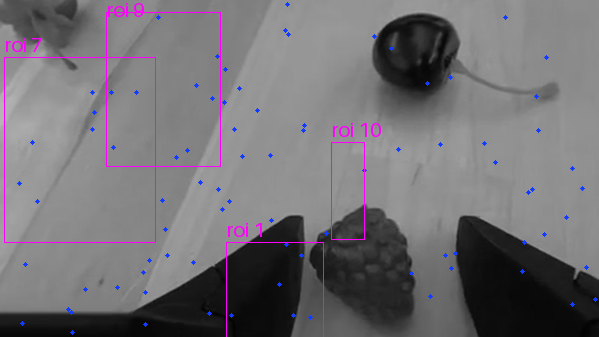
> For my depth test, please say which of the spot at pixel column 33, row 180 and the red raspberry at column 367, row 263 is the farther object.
spot at pixel column 33, row 180
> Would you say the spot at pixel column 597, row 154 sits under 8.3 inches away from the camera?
Yes
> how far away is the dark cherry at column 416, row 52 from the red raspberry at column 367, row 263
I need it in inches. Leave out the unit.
2.4
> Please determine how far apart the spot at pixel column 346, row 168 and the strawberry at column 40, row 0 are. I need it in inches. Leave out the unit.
5.2
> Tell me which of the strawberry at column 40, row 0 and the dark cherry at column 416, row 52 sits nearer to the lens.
dark cherry
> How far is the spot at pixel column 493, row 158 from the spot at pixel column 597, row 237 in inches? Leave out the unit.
1.3
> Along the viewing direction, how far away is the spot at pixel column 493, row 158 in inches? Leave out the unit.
4.5
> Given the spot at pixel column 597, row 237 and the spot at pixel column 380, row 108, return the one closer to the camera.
spot at pixel column 597, row 237
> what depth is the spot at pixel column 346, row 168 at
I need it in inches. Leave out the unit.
4.9
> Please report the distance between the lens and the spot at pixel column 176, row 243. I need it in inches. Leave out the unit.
4.9
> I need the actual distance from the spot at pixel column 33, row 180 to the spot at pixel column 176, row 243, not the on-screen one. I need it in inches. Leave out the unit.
2.4
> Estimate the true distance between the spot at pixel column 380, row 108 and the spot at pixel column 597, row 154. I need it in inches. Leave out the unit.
2.5
